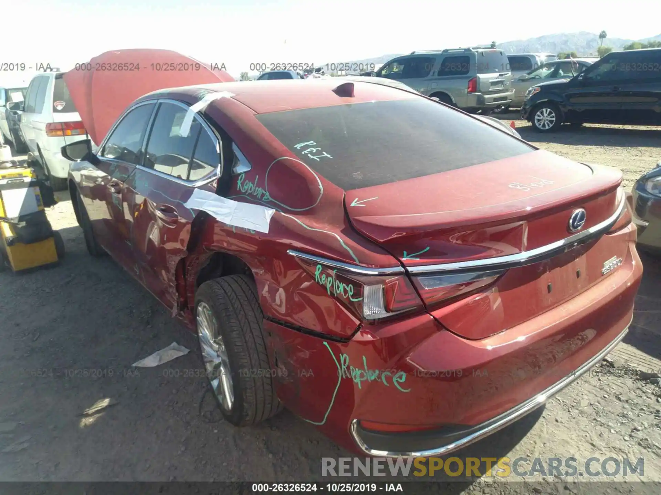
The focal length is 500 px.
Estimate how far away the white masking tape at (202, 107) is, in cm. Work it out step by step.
Edges: (179, 134), (228, 91)
Actual size ≈ 36.6 cm
Size in pixels = sqrt((228 - 179)^2 + (134 - 91)^2) = 65 px
Depth = focal length * actual size / size in pixels = 500 * 36.6 / 65 = 281.5 cm
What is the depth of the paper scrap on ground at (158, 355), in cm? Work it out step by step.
Edges: (135, 367), (183, 346)
Actual size ≈ 35.0 cm
Size in pixels = sqrt((183 - 135)^2 + (367 - 346)^2) = 52 px
Depth = focal length * actual size / size in pixels = 500 * 35.0 / 52 = 336.5 cm
